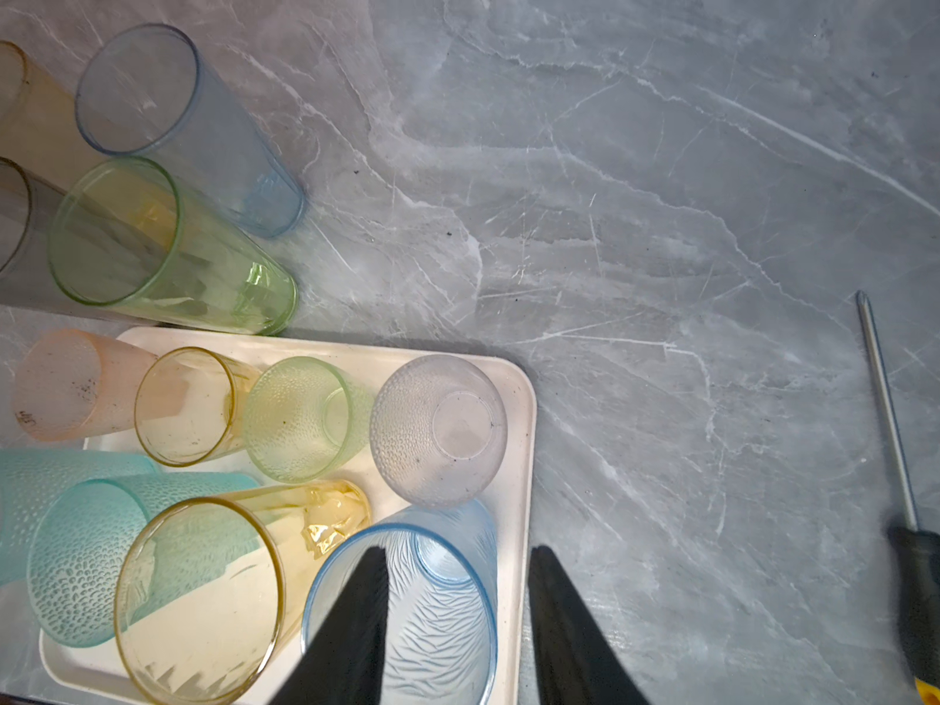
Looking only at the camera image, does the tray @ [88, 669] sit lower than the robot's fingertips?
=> Yes.
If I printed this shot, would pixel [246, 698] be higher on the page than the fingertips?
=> No.
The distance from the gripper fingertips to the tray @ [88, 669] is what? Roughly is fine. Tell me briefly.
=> 43 cm in a straight line.
